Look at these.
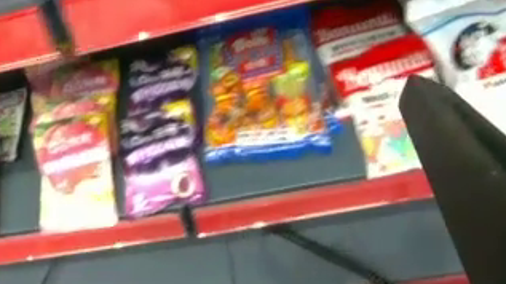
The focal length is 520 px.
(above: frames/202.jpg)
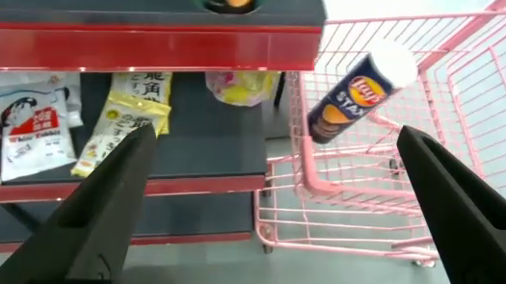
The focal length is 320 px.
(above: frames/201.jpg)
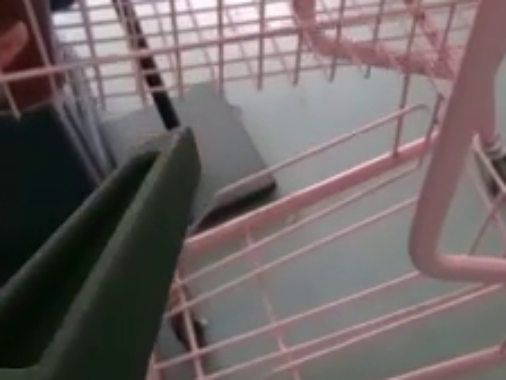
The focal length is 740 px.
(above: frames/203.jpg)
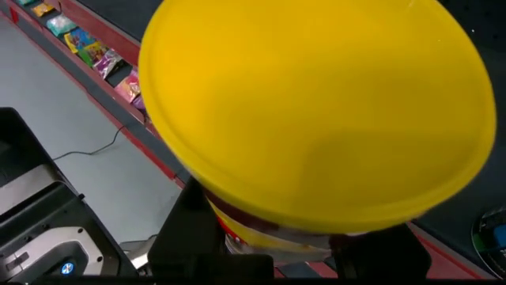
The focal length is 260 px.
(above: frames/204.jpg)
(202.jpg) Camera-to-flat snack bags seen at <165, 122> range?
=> 71.8 cm.
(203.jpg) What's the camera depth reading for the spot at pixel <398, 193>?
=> 116.5 cm.
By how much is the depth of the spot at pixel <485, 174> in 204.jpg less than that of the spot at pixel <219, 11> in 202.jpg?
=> 8.6 cm.
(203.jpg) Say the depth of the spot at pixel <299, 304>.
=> 108.4 cm.
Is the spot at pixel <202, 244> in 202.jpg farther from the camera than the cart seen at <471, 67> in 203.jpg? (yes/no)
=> Yes.
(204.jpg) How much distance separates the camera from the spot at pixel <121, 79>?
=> 96.7 cm.
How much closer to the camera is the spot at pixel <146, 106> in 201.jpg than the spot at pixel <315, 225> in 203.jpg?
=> 49.9 cm.
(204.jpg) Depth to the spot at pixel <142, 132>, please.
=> 130.7 cm.
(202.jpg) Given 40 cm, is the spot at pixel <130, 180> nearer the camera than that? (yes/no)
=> No.
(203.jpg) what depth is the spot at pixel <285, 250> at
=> 114.2 cm.
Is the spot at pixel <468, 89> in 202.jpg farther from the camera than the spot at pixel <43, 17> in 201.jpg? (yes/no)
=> Yes.
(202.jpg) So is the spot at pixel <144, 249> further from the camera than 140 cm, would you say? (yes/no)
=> No.
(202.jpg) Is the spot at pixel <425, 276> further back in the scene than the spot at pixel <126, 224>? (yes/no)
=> Yes.
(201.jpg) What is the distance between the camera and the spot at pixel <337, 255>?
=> 108.6 cm.
